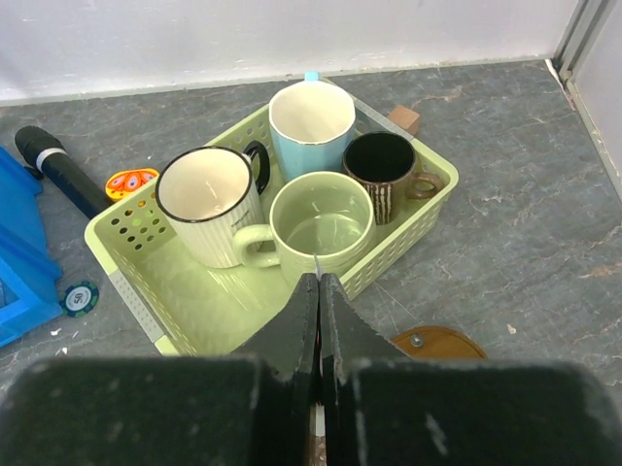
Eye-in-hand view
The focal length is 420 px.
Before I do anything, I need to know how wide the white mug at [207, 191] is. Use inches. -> 3.4 in wide.
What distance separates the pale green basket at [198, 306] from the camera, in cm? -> 42.3 cm, roughly.
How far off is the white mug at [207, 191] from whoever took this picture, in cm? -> Roughly 41.3 cm from the viewpoint.
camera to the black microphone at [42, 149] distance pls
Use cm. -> 50.1 cm, roughly.
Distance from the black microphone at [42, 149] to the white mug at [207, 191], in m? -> They're about 0.248 m apart.
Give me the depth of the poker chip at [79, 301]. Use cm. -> 43.6 cm from the camera.
